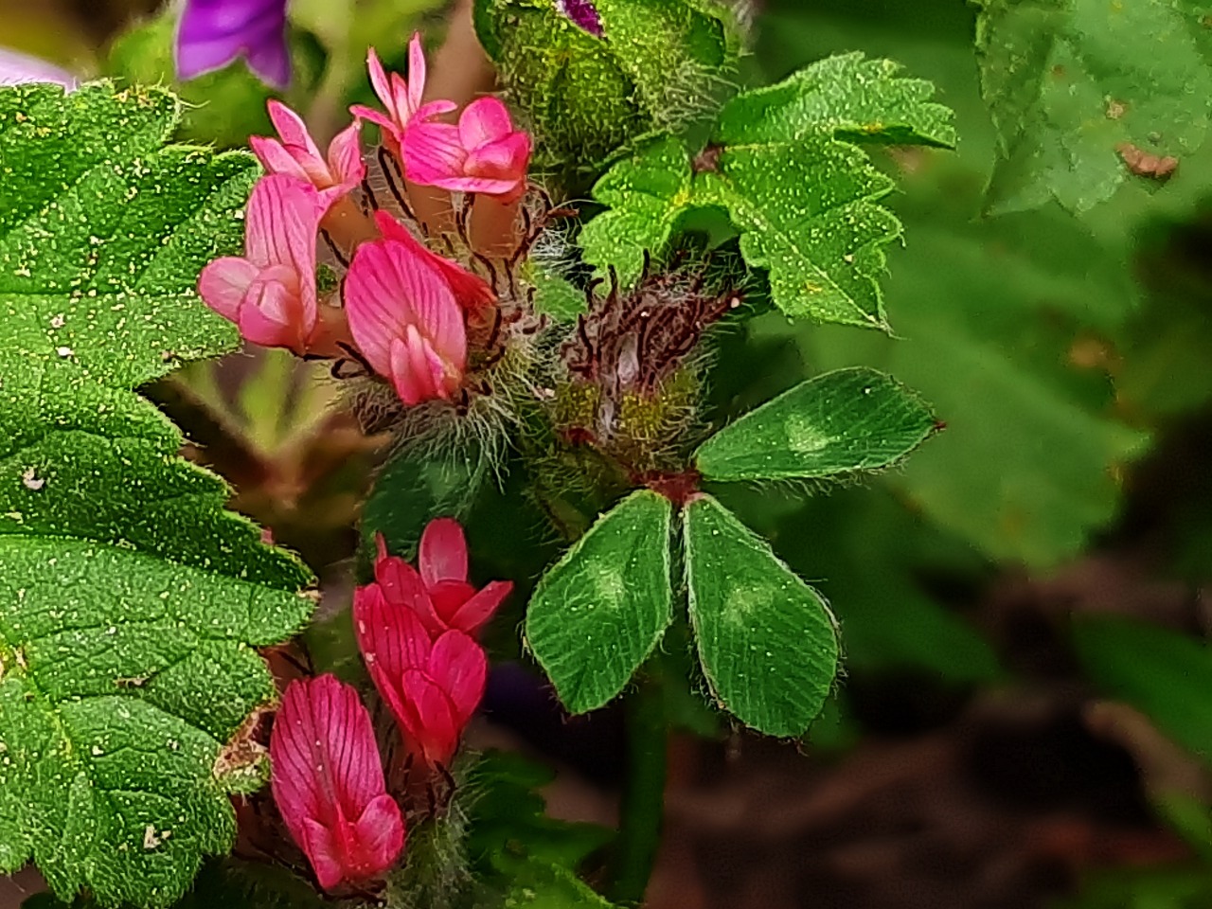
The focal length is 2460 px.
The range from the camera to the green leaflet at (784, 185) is 11.2 centimetres.
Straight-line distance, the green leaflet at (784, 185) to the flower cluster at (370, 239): 1.9 centimetres.
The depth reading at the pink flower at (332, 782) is 10.6 centimetres.
